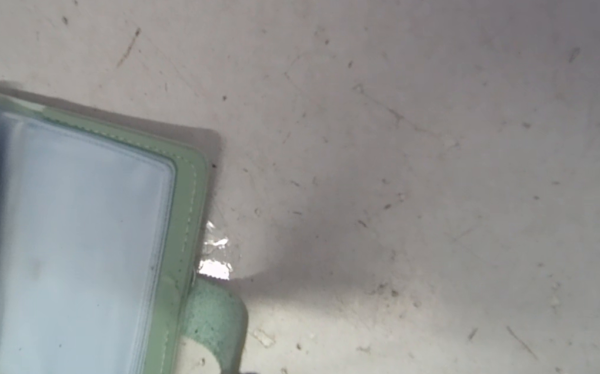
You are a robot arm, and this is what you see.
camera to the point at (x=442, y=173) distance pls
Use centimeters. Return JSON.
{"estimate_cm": 12.2}
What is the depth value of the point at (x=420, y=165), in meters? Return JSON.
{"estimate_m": 0.121}
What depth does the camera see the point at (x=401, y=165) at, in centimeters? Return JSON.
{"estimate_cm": 12.1}
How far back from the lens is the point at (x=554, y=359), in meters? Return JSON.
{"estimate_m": 0.134}
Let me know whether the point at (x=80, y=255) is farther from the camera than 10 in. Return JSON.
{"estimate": false}
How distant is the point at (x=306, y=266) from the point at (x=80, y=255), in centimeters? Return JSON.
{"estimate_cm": 7.7}
